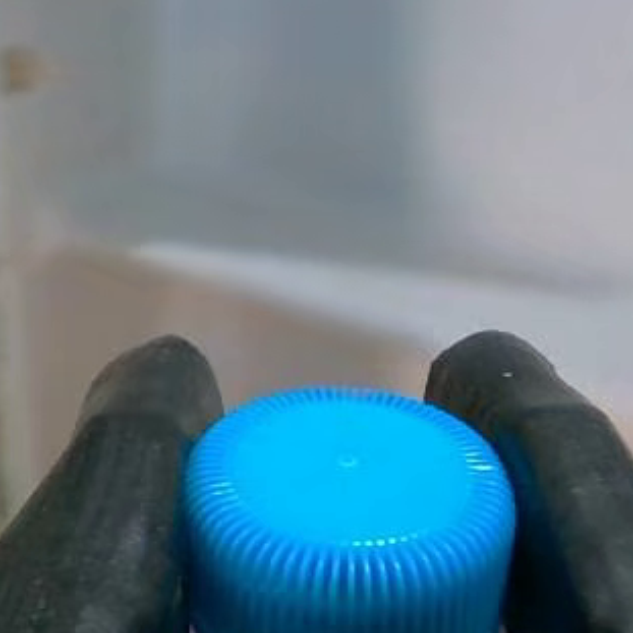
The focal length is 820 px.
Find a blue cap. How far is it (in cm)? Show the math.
Location: (349, 513)
Opposite edges: (190, 556), (507, 556)
Size in pixels = 507 - 190 = 317 px
Actual size ≈ 2.6 cm
Depth = focal length * actual size / size in pixels = 820 * 2.6 / 317 = 6.7 cm
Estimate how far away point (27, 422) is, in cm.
34.1
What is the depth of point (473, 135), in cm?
27.0
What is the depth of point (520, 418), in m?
0.077
